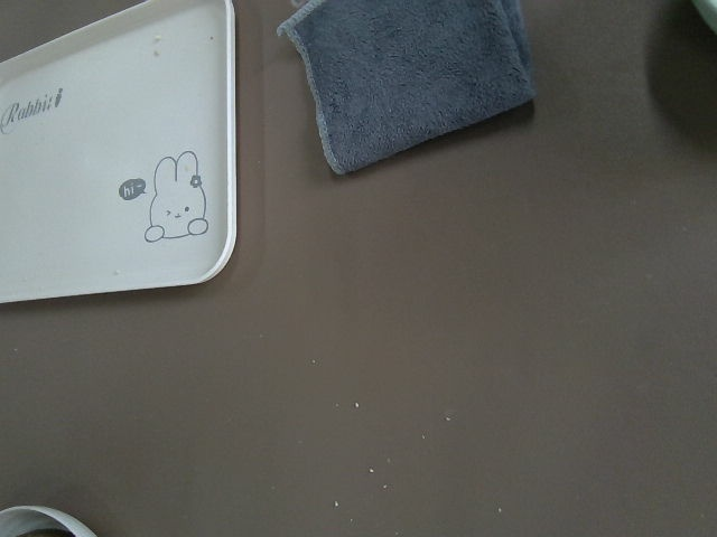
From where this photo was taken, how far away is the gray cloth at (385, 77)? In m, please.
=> ~0.307 meters
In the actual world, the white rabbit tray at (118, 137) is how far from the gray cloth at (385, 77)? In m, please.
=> ~0.233 meters
